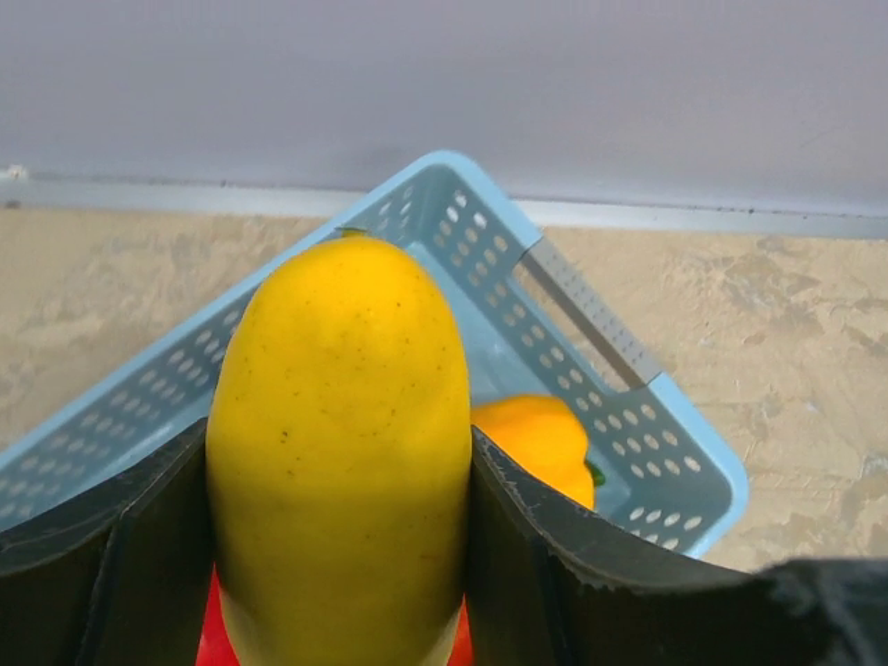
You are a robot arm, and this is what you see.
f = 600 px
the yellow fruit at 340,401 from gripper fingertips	0.05 m.
